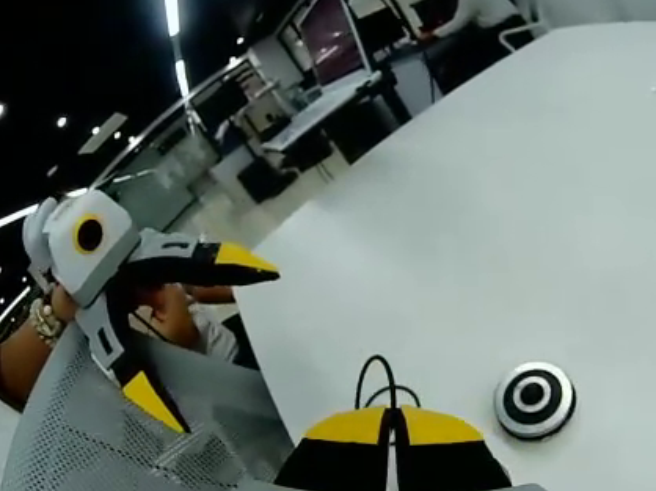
[request] Of the point at (559, 363) and the point at (248, 407), which one is farther from the camera?
[reply] the point at (248, 407)
[request] please estimate depth for the point at (492, 129)
[reply] 40.1 centimetres
[request] Depth to the point at (138, 187), please.
[reply] 483.0 centimetres
[request] Checking: how far is the point at (218, 342) from my camera right now?
[reply] 77.1 centimetres
[request] Does the camera see the point at (631, 102) at a greater distance than the point at (317, 44)?
[reply] no
[request] distance the point at (559, 363) and the point at (218, 342)
[reply] 76.5 centimetres
